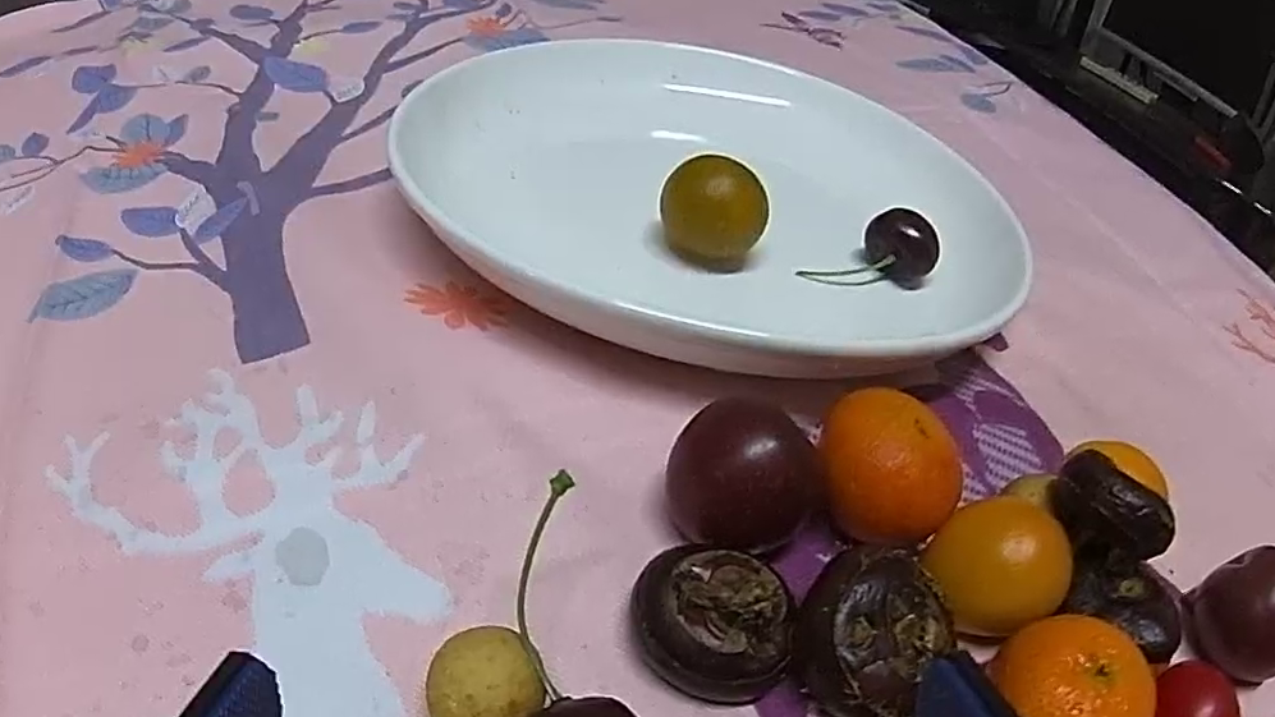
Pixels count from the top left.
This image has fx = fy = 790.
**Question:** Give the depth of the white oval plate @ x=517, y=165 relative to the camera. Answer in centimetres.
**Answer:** 31.5

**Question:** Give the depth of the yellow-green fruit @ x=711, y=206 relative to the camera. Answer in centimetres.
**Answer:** 25.5

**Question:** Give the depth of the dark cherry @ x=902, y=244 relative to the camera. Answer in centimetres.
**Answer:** 27.7

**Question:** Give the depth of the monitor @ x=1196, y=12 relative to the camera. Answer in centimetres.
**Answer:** 97.5

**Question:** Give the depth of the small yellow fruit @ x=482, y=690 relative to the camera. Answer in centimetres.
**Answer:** 14.6

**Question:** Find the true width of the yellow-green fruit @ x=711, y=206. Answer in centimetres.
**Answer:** 3.9

